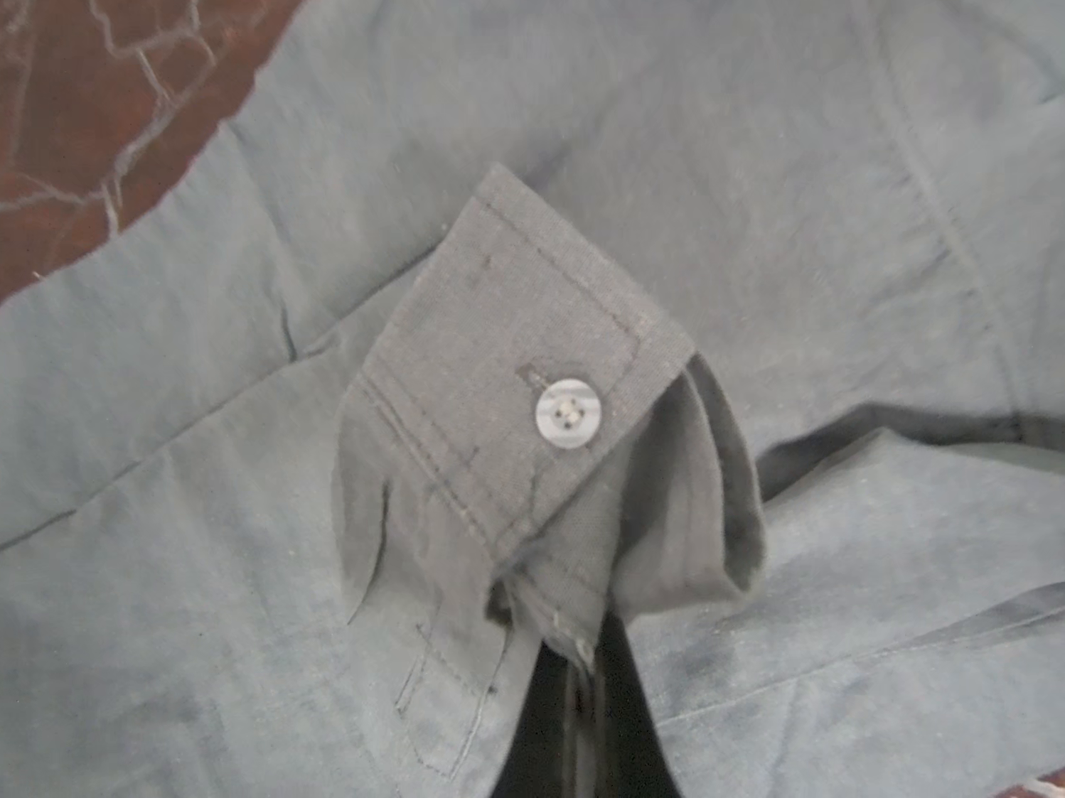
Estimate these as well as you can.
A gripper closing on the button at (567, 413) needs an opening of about 1.1cm.
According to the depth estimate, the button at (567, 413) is 7.5cm from the camera.
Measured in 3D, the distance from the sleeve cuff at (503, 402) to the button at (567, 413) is 1.1cm.
